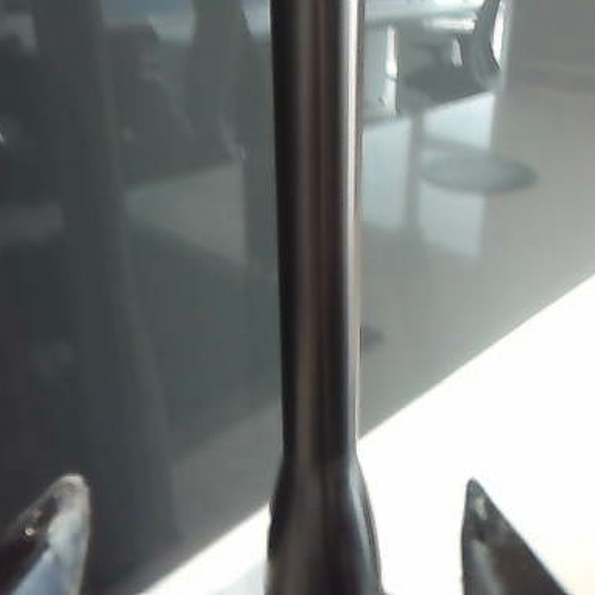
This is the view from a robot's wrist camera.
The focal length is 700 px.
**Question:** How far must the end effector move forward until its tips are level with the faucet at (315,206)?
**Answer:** Approximately 10.6 cm.

